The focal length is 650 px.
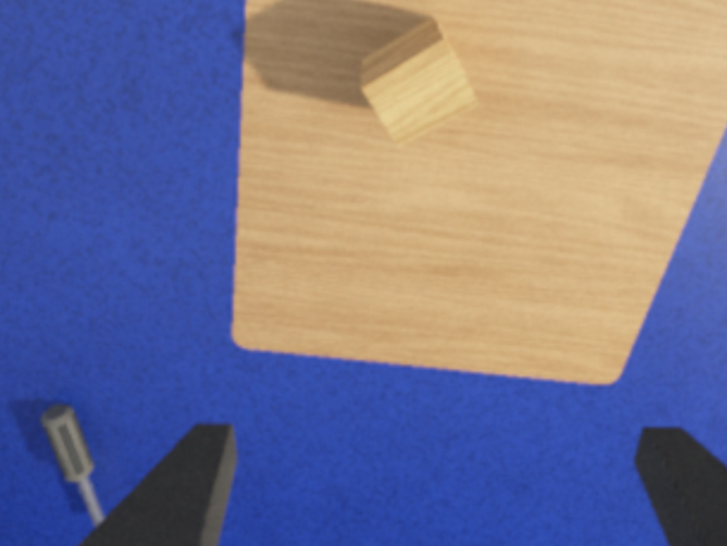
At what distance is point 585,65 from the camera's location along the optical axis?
0.344m

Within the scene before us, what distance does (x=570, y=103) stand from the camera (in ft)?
1.169

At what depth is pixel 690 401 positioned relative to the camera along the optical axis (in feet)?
1.589

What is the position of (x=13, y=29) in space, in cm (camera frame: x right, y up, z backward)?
(-18.7, 13.0, -33.5)

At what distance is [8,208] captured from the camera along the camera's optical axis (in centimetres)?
39.6

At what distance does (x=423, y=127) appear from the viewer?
1.027ft

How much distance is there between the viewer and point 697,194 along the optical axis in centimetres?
38.8

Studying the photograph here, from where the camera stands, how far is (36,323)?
446 mm

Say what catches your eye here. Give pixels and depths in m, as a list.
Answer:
- screwdriver [72, 454]: 0.487 m
- block [415, 82]: 0.300 m

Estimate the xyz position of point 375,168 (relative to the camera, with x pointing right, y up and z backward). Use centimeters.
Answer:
(0.7, 6.3, -37.9)

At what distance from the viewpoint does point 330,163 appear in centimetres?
37.8
